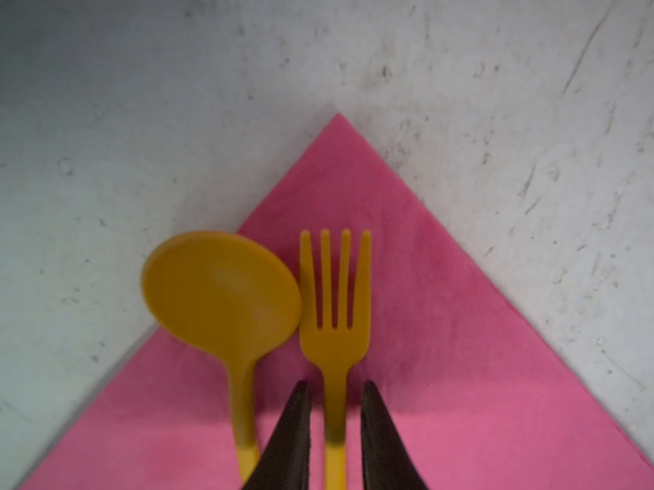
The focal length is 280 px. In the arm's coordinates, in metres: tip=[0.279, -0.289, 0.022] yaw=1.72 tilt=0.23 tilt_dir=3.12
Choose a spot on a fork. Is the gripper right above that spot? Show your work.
Fork: pixel (333, 344)
Where the gripper would land: (335, 400)
Gap right in the picture ~ -0.001 m
Gap up in the picture ~ 0.021 m
Picture right, in the arm's axes = (cos(yaw), sin(yaw)) = (cos(1.72), sin(1.72)) = (-0.149, 0.989)
Picture up, in the arm's axes = (-sin(yaw), cos(yaw)) = (-0.989, -0.149)
Move = gap right * picture right + gap up * picture up = -0.001 * (-0.149, 0.989) + 0.021 * (-0.989, -0.149) = (-0.021, -0.004) m
Target = tip + move = (0.279, -0.289) + (-0.021, -0.004) = (0.258, -0.293) m
Distance to move = sqrt((-0.021)**2 + (-0.004)**2) = 0.021 m
Lined up (within 0.02 m)? 0.021 >= 0.02, so no
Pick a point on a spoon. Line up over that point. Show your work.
Spoon: pixel (221, 287)
Where the gripper would land: (335, 400)
Gap right in the picture ~ -0.030 m
Gap up in the picture ~ 0.044 m
Picture right, in the arm's axes = (cos(yaw), sin(yaw)) = (cos(1.72), sin(1.72)) = (-0.149, 0.989)
Picture up, in the arm's axes = (-sin(yaw), cos(yaw)) = (-0.989, -0.149)
Move = gap right * picture right + gap up * picture up = -0.030 * (-0.149, 0.989) + 0.044 * (-0.989, -0.149) = (-0.039, -0.036) m
Target = tip + move = (0.279, -0.289) + (-0.039, -0.036) = (0.240, -0.325) m
Distance to move = sqrt((-0.039)**2 + (-0.036)**2) = 0.053 m
Lined up already (within 0.02 m)? 0.053 >= 0.02, so no
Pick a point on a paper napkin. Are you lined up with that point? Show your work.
Paper napkin: pixel (440, 359)
Where the gripper would land: (335, 400)
Gap right in the picture ~ 0.036 m
Gap up in the picture ~ 0.013 m
Picture right, in the arm's axes = (cos(yaw), sin(yaw)) = (cos(1.72), sin(1.72)) = (-0.149, 0.989)
Picture up, in the arm's axes = (-sin(yaw), cos(yaw)) = (-0.989, -0.149)
Move = gap right * picture right + gap up * picture up = 0.036 * (-0.149, 0.989) + 0.013 * (-0.989, -0.149) = (-0.018, 0.034) m
Target = tip + move = (0.279, -0.289) + (-0.018, 0.034) = (0.261, -0.255) m
Distance to move = sqrt((-0.018)**2 + 0.034**2) = 0.038 m
Lined up (within 0.02 m)? 0.038 >= 0.02, so no
